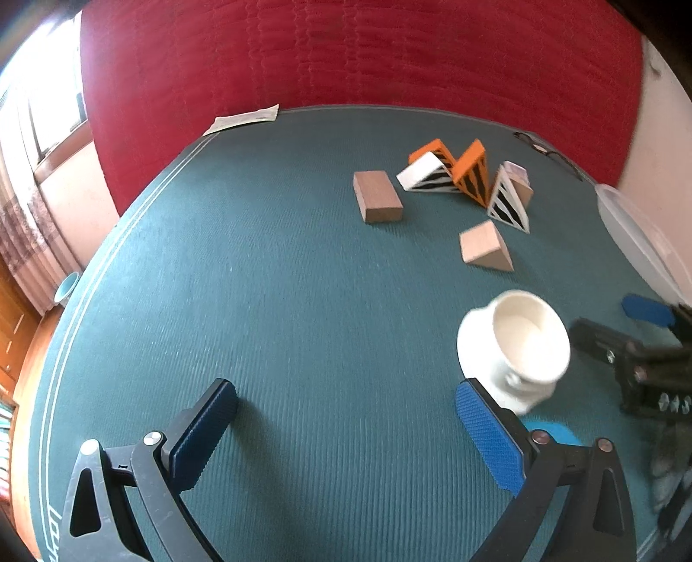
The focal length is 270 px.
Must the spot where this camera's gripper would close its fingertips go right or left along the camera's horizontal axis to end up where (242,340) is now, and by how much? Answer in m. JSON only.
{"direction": "left", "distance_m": 0.054}

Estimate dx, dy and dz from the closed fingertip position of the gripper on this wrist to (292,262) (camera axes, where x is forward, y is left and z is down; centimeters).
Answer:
(3.1, 3.4, -6.0)

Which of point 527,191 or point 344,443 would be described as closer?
point 344,443

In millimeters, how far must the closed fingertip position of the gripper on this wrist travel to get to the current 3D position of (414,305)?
51

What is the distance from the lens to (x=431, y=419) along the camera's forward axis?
0.105 meters

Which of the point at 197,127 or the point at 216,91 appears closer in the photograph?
the point at 216,91

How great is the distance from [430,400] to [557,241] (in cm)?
19.6

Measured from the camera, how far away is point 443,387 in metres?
0.113

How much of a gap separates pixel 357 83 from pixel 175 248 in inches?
20.26

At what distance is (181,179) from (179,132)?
370 mm

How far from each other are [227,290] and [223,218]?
0.276 feet

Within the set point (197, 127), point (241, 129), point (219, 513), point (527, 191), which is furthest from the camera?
point (197, 127)

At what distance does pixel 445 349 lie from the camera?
0.410ft

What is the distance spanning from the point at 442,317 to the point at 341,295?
0.056 meters

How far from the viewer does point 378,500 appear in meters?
0.085

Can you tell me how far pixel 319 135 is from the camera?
31.4 cm

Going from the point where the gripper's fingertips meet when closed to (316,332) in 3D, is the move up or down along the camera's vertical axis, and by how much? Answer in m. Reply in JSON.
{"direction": "up", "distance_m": 0.021}

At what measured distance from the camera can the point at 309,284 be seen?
0.493ft

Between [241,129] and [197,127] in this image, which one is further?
[197,127]

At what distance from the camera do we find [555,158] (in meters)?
0.349

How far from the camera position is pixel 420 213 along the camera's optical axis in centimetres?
19.3

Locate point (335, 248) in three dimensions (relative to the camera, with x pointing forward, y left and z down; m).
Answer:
(0.168, 0.008, -0.035)

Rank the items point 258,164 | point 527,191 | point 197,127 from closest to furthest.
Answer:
point 527,191, point 258,164, point 197,127

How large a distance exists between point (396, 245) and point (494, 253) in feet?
0.211

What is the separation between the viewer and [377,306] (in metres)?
0.141

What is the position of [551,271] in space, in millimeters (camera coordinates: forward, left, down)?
(159, -154, -25)

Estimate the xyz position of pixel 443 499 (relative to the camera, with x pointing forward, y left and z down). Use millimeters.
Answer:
(83, -39, 80)
